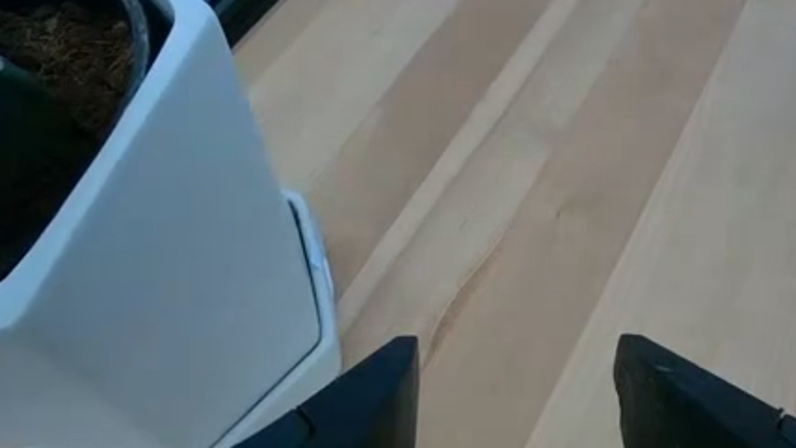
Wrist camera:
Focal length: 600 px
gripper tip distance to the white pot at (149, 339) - 3 in
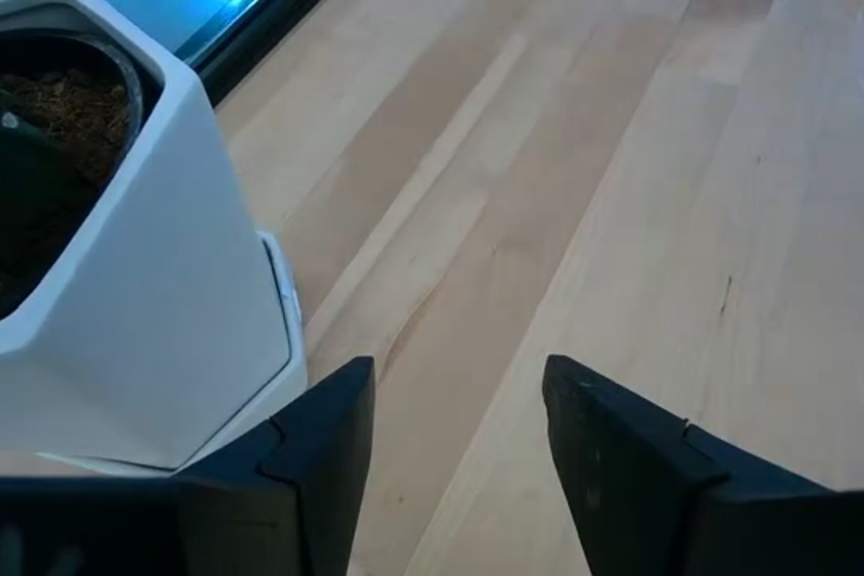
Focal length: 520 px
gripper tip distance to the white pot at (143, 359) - 3 in
